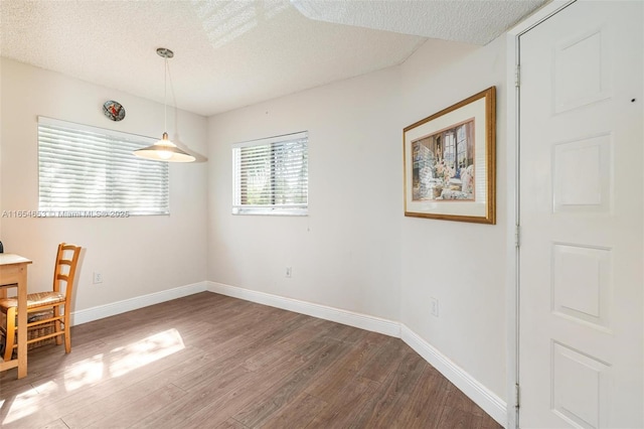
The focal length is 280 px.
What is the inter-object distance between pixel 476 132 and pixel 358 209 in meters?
1.42

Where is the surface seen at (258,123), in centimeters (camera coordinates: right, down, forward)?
(-88, -125, 379)

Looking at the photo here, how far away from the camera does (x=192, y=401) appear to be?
183 cm

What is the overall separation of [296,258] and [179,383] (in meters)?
1.75

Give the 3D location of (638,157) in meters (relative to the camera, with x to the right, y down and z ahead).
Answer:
(1.19, -0.21, 1.03)

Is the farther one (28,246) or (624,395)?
(28,246)

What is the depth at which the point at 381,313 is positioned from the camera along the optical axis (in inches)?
112

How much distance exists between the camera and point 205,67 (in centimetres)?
280

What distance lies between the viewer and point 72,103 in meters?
3.01

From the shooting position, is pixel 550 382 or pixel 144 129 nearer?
pixel 550 382

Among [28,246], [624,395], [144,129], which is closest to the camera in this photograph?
[624,395]

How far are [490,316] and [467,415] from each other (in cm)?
62

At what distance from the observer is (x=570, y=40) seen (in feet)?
4.11

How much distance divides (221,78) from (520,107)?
2.81m

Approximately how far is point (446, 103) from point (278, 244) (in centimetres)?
249

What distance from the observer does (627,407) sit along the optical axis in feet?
3.54

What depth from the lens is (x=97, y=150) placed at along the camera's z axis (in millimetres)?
3225

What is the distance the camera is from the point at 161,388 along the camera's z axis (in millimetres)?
1962

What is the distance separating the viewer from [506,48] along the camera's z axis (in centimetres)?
159

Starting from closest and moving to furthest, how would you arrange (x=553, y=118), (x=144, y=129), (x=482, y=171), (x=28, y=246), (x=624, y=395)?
1. (x=624, y=395)
2. (x=553, y=118)
3. (x=482, y=171)
4. (x=28, y=246)
5. (x=144, y=129)

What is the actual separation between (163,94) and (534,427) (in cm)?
456

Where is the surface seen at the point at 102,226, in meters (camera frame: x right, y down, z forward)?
(-2.60, 0.14, 3.26)

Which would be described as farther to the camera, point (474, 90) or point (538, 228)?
point (474, 90)
